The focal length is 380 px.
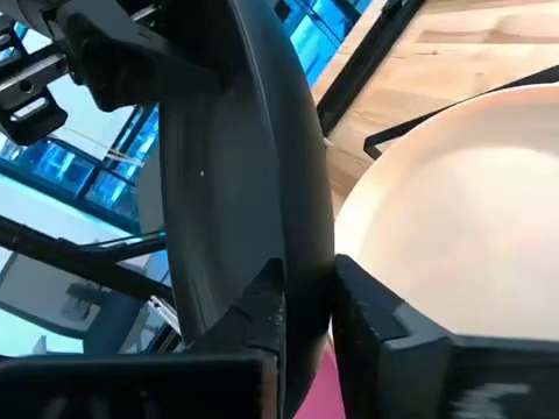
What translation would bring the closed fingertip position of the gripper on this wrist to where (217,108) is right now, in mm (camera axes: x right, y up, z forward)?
(-40, 72, 89)

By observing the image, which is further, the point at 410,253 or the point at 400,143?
the point at 400,143

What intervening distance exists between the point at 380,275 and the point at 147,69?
0.608 feet

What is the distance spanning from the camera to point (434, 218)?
23.9 centimetres

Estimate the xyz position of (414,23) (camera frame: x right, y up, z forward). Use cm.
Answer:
(23.6, 32.7, 66.8)

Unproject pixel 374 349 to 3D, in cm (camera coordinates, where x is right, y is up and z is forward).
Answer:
(1.6, -2.4, 6.5)

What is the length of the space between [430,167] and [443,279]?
83mm

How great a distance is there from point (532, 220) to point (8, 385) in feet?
0.730

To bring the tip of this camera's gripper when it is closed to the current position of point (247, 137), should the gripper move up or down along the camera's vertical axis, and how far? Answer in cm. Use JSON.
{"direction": "up", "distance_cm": 5.1}

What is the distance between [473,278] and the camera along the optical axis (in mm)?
201

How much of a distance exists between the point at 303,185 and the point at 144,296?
2.212 ft

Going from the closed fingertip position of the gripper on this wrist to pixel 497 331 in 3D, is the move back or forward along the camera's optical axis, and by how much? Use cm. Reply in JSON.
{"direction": "forward", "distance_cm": 6.6}

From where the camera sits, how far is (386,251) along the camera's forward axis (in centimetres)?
25.0

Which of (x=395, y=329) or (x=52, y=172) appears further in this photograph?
(x=52, y=172)

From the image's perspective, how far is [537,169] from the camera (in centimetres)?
20.8

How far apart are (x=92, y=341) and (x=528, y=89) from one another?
2503 mm

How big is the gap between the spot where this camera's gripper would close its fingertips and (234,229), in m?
0.080

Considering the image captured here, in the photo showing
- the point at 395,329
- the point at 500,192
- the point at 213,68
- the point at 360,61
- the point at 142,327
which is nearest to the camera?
the point at 395,329

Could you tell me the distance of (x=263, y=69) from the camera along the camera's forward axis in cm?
9.4

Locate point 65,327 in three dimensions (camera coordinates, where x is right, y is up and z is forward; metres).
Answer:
(-1.278, -0.707, 2.211)

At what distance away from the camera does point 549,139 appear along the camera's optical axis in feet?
0.686

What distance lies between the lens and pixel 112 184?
3.337 m

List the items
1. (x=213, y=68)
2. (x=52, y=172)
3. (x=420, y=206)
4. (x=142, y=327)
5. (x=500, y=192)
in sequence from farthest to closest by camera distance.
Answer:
(x=52, y=172) → (x=142, y=327) → (x=420, y=206) → (x=500, y=192) → (x=213, y=68)

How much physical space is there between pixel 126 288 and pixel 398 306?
68.2cm

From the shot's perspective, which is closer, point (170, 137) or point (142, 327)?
point (170, 137)

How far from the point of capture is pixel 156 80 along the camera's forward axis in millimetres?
204

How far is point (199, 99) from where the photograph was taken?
210 millimetres
